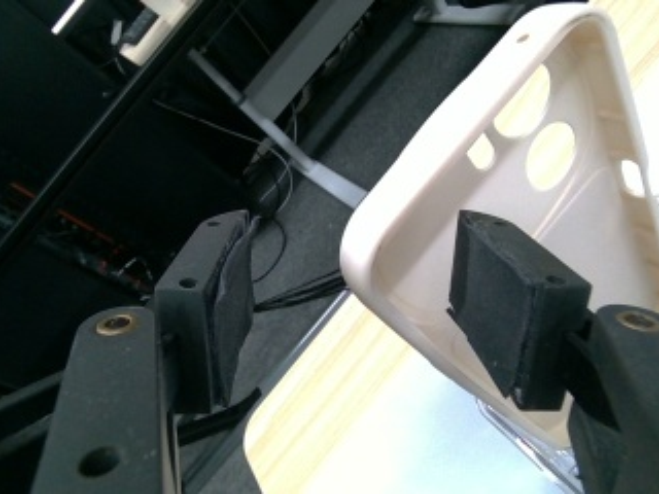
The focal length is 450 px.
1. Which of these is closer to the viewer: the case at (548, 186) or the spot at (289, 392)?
the case at (548, 186)
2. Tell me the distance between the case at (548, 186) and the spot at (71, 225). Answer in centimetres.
178.8 centimetres
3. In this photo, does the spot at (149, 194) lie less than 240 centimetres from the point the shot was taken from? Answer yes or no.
yes
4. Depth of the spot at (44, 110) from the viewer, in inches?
49.5 inches
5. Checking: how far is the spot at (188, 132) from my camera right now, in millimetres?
1602 millimetres
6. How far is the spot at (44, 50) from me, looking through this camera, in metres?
1.129 metres
